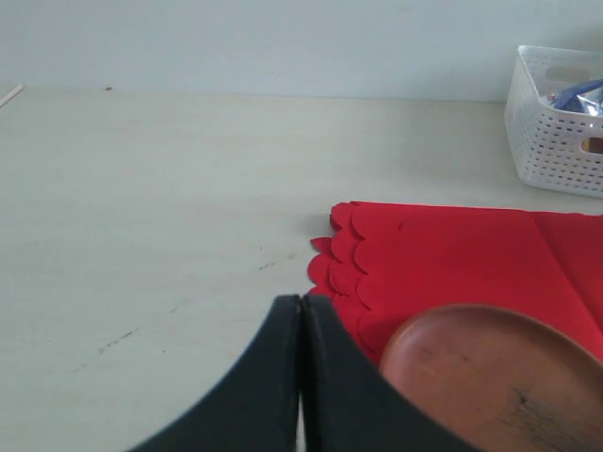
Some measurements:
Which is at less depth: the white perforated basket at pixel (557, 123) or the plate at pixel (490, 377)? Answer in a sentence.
Checking the white perforated basket at pixel (557, 123) against the plate at pixel (490, 377), the one with less depth is the plate.
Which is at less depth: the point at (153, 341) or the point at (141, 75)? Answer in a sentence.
Checking the point at (153, 341) against the point at (141, 75), the one with less depth is the point at (153, 341).
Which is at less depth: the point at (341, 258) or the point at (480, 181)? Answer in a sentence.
Checking the point at (341, 258) against the point at (480, 181), the one with less depth is the point at (341, 258).
